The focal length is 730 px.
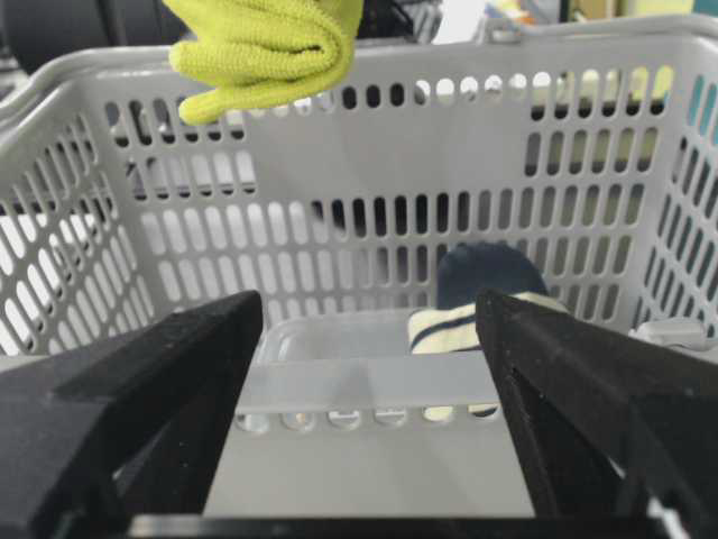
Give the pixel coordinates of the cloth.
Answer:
(268, 46)

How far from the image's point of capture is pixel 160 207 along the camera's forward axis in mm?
509

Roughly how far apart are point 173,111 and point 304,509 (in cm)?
28.7

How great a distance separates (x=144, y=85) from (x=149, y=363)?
39.1 centimetres

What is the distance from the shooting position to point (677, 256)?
0.454 meters

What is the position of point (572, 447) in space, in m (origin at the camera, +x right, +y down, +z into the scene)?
(0.037, 0.028, 0.122)

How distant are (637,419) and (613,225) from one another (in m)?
0.438

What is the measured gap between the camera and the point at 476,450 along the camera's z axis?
0.830ft

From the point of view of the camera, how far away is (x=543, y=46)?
1.394 feet

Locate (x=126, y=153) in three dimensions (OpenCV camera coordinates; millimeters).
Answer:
(-152, -84, 485)

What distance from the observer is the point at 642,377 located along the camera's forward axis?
9.3 cm

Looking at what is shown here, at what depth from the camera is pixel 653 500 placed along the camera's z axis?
79 mm

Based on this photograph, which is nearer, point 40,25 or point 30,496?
point 30,496

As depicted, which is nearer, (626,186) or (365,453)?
(365,453)

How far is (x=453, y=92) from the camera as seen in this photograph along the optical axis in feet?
1.461

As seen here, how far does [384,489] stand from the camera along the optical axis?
0.882ft

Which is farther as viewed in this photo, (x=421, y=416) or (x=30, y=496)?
(x=421, y=416)

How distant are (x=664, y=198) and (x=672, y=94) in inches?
2.58
